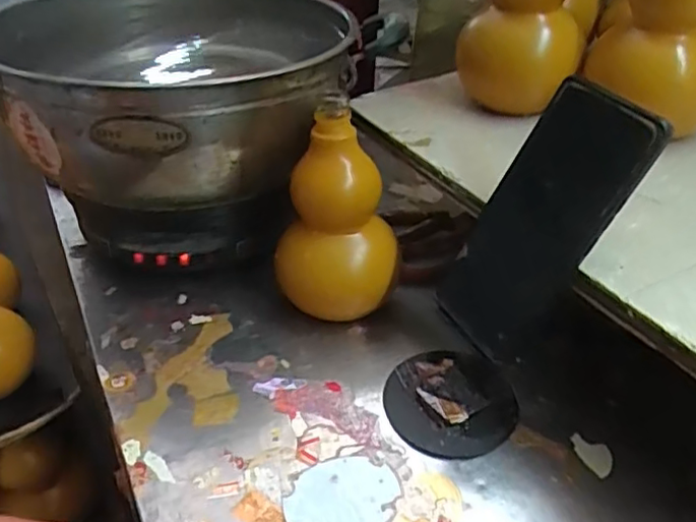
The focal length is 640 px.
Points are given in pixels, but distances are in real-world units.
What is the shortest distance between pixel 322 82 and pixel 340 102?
0.178ft

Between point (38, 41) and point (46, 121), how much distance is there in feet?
0.828

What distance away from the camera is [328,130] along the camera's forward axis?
18.10 inches

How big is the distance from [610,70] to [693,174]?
9.7cm

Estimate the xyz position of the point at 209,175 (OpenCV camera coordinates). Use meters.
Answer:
(-0.102, -0.063, 0.476)

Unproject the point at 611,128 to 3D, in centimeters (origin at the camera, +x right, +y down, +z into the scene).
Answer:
(14.3, -7.2, 34.8)

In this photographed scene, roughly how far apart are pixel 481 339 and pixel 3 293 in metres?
0.526

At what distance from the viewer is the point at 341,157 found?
46.3cm

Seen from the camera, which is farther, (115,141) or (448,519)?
(115,141)

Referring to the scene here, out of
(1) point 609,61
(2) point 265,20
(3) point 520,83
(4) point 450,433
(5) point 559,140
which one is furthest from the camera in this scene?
(2) point 265,20

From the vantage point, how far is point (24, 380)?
621 millimetres

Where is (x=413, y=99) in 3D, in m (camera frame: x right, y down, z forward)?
(0.056, -0.138, 0.550)

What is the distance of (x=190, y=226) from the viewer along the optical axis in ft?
1.740

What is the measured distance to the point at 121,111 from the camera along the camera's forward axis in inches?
16.48

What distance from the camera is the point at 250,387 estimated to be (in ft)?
1.517

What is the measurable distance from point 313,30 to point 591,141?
1.217 ft

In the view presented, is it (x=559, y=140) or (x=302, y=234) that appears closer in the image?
(x=559, y=140)

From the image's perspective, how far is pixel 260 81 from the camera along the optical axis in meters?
0.435

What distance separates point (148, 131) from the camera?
1.406 ft

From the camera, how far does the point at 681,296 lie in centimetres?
34.3

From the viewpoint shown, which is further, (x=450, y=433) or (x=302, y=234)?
(x=302, y=234)

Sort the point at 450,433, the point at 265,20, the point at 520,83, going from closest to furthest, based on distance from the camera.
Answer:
the point at 450,433
the point at 520,83
the point at 265,20

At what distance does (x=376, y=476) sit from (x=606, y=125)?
250 mm
